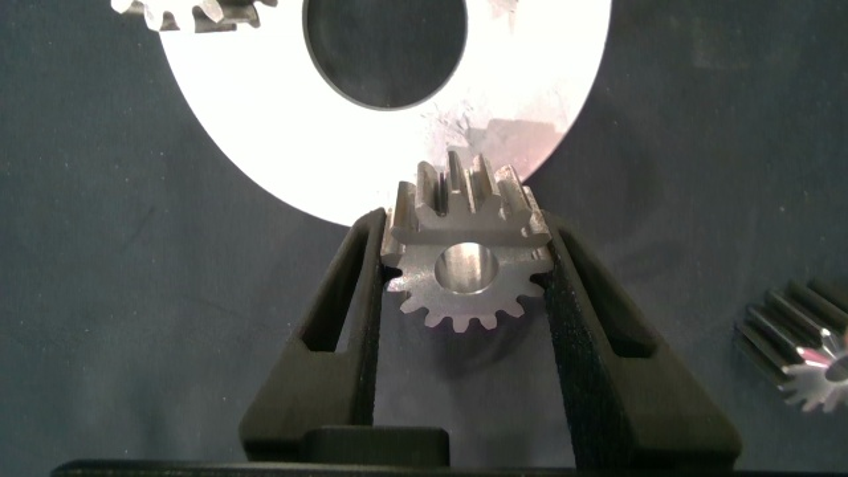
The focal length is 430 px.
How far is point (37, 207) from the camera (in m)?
0.165
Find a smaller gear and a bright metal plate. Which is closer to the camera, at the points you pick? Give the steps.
Smaller gear: pixel (465, 259), depth: about 11.2 cm
Bright metal plate: pixel (265, 119), depth: about 14.8 cm
Depths: 11.2 < 14.8
Closer: smaller gear
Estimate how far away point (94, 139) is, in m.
0.154
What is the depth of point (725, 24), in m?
0.146
